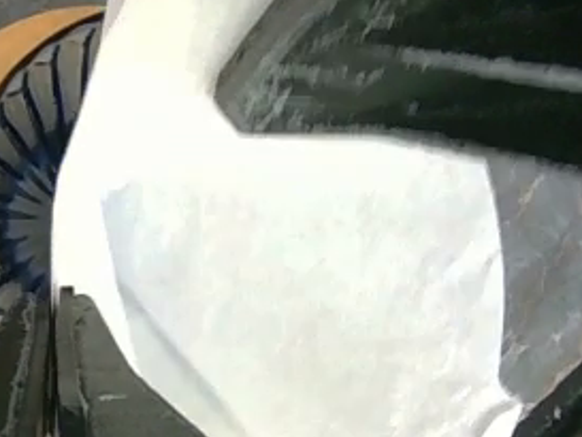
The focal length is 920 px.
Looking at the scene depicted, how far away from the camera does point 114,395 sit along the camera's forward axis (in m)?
0.097

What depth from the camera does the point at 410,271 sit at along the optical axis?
0.196 metres

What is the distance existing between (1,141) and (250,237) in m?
0.063

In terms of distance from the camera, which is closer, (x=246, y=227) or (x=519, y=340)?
(x=246, y=227)

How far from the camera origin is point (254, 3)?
6.24 inches

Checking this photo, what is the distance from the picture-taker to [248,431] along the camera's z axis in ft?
0.597

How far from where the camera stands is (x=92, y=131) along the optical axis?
161 millimetres

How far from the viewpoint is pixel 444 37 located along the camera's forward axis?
0.466ft

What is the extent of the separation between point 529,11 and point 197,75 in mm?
57

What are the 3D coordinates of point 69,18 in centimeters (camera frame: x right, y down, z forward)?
(-6.1, -5.5, 24.7)

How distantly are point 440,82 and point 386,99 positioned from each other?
1.0cm

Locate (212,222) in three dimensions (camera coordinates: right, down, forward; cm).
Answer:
(-1.5, 0.1, 17.7)

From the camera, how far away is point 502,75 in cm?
14.5

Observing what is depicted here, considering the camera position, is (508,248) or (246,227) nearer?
(246,227)

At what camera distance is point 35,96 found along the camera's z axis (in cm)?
20.4

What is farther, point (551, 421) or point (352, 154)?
point (551, 421)

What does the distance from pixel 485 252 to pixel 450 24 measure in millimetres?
75

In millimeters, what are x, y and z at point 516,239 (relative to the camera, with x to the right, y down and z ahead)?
(107, 10, 494)

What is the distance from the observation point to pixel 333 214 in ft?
0.615

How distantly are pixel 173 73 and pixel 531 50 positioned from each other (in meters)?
0.059

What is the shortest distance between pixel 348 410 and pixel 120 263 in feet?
0.185
